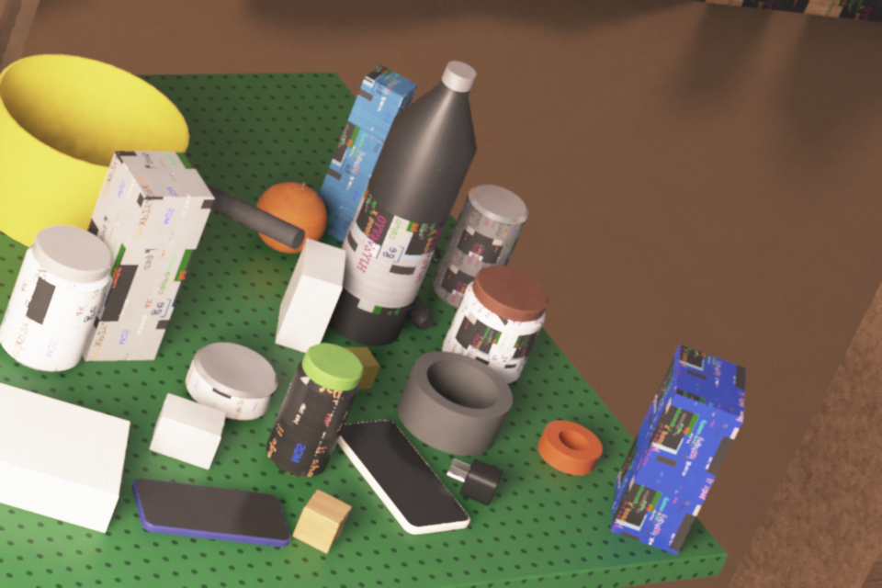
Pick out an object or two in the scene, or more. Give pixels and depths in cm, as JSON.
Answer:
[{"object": "box", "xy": [310, 296], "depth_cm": 360.0}]

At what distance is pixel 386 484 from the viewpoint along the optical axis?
3.487m

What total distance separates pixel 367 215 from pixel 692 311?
2142mm

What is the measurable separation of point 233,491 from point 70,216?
1.226 feet

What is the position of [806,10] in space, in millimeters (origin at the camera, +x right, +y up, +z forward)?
(673, 522, 6712)

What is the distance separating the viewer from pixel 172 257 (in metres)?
3.459

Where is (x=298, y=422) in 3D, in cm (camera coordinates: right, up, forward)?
(-13.4, -12.1, 342.5)

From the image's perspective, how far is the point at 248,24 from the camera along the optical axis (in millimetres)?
5968

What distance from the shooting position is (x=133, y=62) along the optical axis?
18.844ft

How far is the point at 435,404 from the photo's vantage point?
140.11 inches

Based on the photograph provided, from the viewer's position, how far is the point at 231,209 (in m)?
3.568

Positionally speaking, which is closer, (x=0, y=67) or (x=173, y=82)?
(x=173, y=82)

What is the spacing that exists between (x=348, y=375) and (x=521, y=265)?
225.3cm

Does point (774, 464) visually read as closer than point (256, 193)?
No

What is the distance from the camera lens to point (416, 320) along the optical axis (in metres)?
3.732

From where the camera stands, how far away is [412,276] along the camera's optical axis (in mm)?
3650

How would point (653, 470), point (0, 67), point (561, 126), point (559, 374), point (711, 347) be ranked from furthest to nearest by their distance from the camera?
point (561, 126) → point (711, 347) → point (0, 67) → point (559, 374) → point (653, 470)

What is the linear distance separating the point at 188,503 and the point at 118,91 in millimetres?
563
